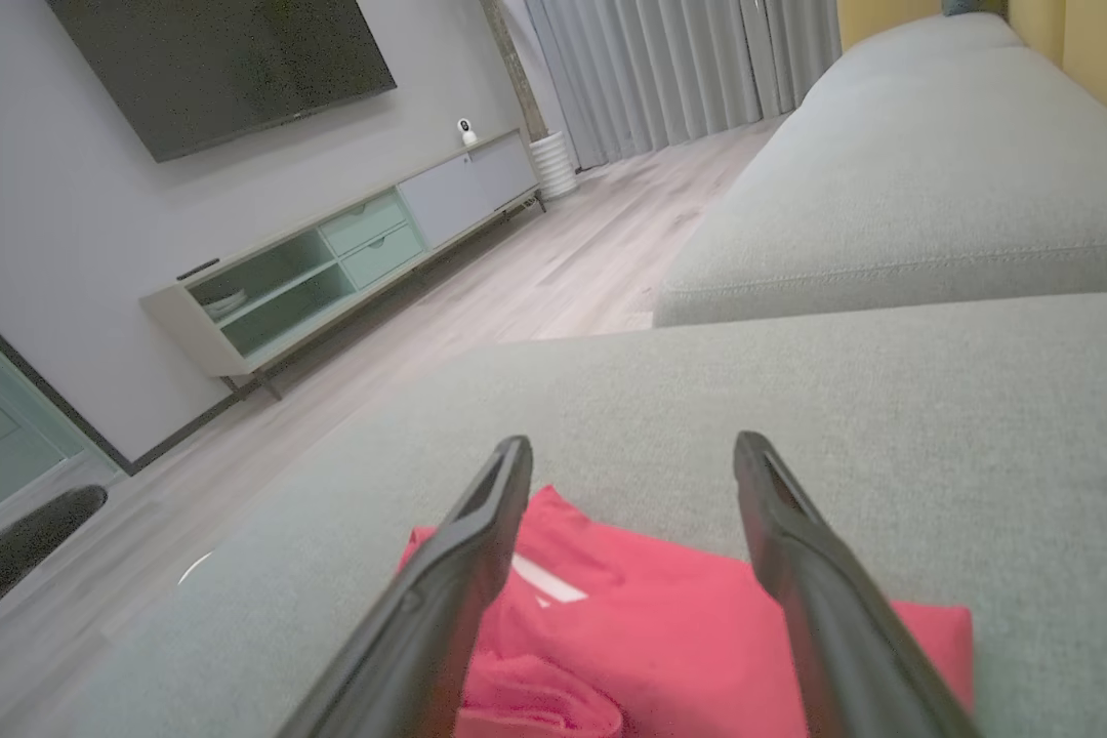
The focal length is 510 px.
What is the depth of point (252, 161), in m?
2.12
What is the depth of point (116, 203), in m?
1.76
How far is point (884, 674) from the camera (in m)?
0.06
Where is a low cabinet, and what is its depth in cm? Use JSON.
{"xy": [359, 255], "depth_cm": 216.0}
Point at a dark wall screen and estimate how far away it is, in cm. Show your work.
Location: (226, 62)
Edge pixels: (100, 81), (394, 81)
Apparent size = 394 - 100 = 294 px
Physical size: about 120.9 cm
Depth = focal length * physical size / apparent size = 510 * 120.9 / 294 = 209.7 cm
